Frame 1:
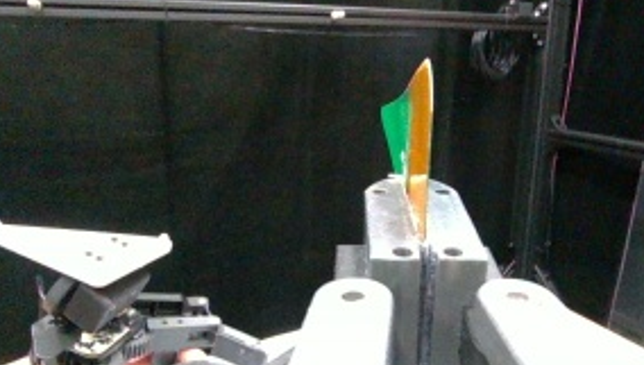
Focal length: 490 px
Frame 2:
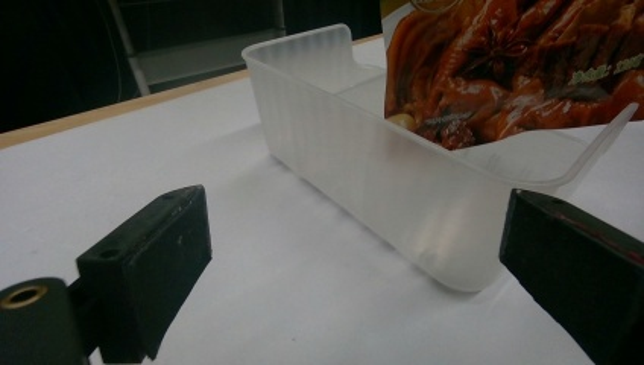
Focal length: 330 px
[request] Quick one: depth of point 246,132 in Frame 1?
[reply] 117.9 cm
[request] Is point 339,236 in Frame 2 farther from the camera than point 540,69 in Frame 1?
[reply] no
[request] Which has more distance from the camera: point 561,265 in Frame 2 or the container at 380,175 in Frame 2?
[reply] the container at 380,175 in Frame 2
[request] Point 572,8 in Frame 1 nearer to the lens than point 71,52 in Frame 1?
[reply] no
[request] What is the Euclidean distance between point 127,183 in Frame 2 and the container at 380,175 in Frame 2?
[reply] 21.7 cm
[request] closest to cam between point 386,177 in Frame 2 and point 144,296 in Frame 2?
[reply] point 144,296 in Frame 2
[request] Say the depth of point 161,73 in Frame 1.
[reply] 108.6 cm
